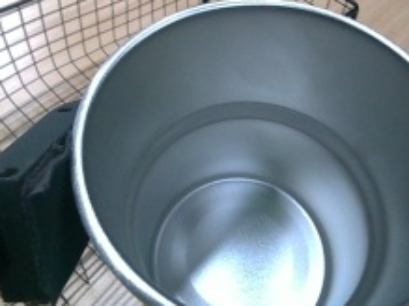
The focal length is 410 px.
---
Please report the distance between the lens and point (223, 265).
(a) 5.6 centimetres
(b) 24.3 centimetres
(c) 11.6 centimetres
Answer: (c) 11.6 centimetres
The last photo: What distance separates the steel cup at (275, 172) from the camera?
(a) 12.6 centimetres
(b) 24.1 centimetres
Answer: (a) 12.6 centimetres
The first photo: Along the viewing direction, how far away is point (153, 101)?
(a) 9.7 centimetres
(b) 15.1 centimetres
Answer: (a) 9.7 centimetres
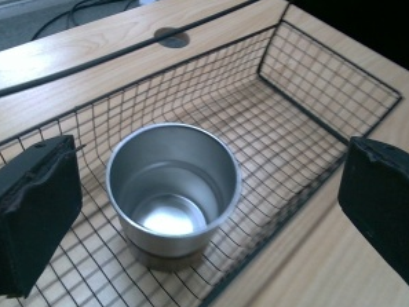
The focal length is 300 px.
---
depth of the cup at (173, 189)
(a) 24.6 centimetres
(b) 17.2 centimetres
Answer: (a) 24.6 centimetres
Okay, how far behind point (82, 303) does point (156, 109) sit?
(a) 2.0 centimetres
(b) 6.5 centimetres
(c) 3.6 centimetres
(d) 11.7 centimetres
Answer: (d) 11.7 centimetres
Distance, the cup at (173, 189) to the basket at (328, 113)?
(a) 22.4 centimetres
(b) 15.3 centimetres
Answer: (a) 22.4 centimetres
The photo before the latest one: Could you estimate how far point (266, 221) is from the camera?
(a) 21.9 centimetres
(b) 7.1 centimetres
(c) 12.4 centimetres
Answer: (c) 12.4 centimetres
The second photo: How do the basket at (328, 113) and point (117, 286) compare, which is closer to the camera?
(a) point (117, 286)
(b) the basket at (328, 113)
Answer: (a) point (117, 286)
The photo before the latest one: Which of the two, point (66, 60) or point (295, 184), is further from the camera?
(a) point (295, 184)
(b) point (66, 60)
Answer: (b) point (66, 60)
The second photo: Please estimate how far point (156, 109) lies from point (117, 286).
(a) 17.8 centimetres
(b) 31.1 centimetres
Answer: (a) 17.8 centimetres
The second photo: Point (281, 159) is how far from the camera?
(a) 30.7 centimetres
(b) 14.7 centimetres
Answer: (a) 30.7 centimetres
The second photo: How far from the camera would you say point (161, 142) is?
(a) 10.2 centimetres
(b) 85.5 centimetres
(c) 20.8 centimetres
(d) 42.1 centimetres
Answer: (c) 20.8 centimetres
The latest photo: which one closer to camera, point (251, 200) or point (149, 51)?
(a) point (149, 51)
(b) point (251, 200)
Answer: (b) point (251, 200)
